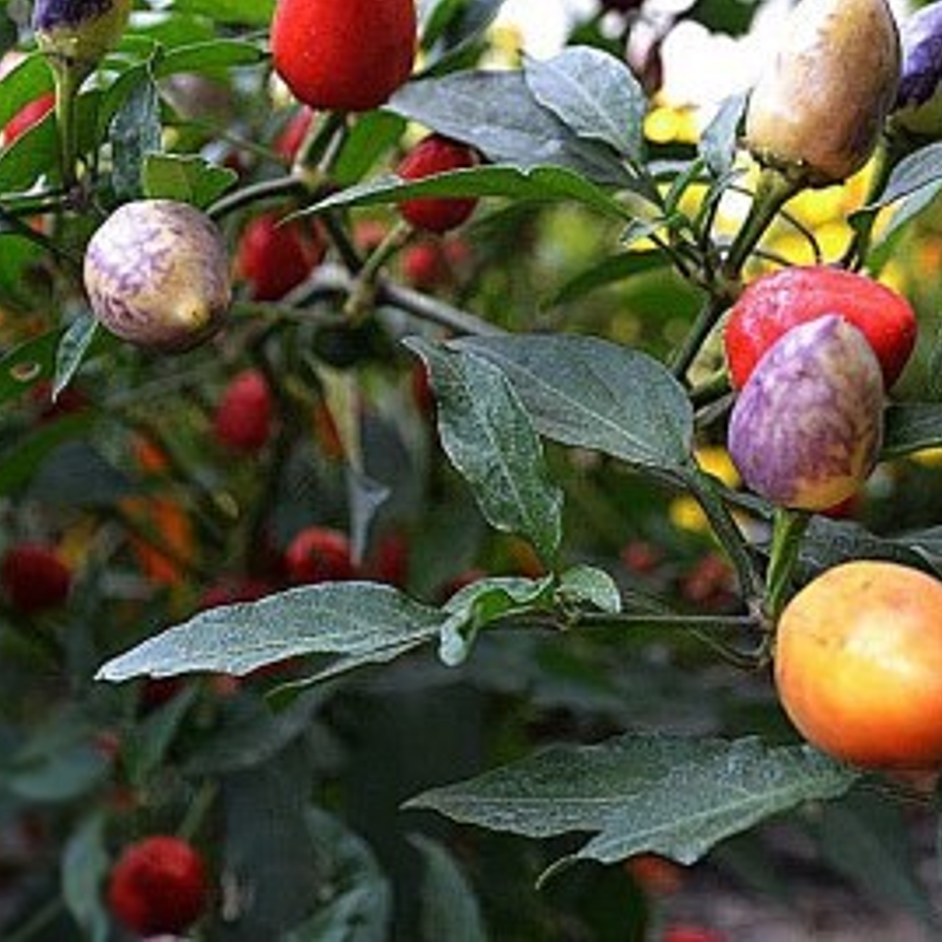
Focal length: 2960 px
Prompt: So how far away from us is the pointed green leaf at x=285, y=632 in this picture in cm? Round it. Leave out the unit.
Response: 31

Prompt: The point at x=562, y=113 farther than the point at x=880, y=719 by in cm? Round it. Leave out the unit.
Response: 8

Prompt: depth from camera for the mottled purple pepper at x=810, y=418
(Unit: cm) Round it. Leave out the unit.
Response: 30

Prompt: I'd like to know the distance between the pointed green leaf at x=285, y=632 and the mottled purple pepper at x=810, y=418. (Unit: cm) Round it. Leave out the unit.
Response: 6

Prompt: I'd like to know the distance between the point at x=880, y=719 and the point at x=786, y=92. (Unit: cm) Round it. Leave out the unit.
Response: 8

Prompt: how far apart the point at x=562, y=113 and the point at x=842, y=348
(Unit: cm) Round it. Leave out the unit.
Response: 8

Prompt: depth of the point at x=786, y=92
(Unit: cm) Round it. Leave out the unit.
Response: 33

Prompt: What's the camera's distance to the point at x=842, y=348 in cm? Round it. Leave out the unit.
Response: 30

